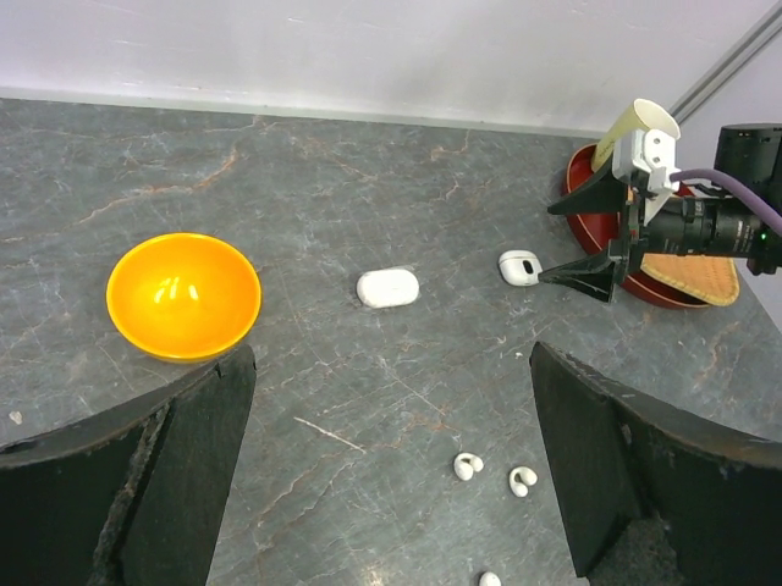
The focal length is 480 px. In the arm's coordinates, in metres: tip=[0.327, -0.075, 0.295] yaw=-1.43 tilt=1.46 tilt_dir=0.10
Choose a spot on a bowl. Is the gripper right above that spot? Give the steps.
Bowl: pixel (183, 292)
Spot straight below the gripper: (281, 506)
Gap right in the image ~ -0.107 m
Gap up in the image ~ 0.160 m
Image right, in the arm's axes = (cos(yaw), sin(yaw)) = (cos(-1.43), sin(-1.43)) = (0.140, -0.990)
Image up, in the arm's axes = (-sin(yaw), cos(yaw)) = (0.990, 0.140)
Move = gap right * image right + gap up * image up = -0.107 * (0.140, -0.990) + 0.160 * (0.990, 0.140) = (0.143, 0.128) m
Target = tip + move = (0.327, -0.075) + (0.143, 0.128) = (0.470, 0.053) m
Distance to move = sqrt(0.143**2 + 0.128**2) = 0.192 m
Lined up (within 0.02 m)? 0.192 >= 0.02, so no
